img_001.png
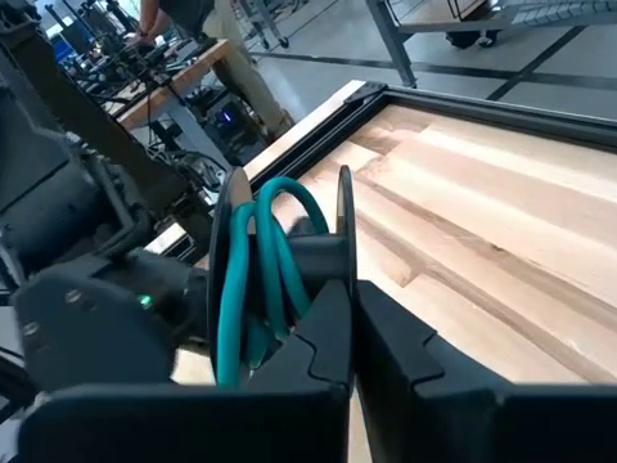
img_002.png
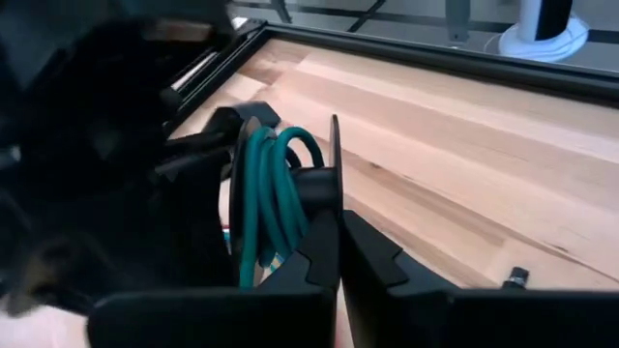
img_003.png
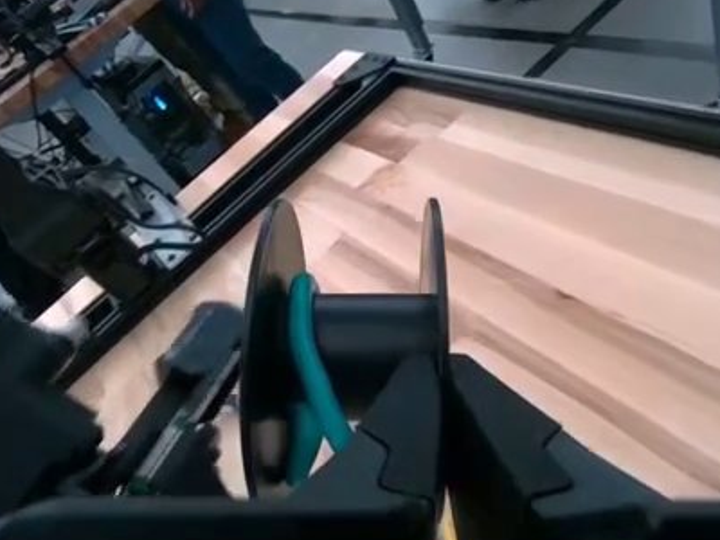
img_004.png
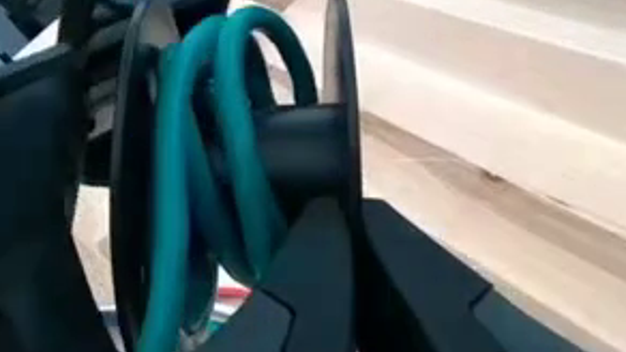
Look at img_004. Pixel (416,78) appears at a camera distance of 42.0 cm.
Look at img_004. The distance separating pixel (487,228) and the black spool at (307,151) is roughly 24.0 cm.
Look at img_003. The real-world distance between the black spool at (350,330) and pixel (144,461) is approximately 11.2 cm.
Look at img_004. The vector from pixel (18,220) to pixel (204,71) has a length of 3.8 cm.
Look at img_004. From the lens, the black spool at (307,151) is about 11.3 cm away.
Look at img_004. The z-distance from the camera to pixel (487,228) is 33.6 cm.
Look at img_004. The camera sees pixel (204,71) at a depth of 11.5 cm.
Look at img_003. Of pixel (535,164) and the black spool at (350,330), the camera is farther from pixel (535,164).
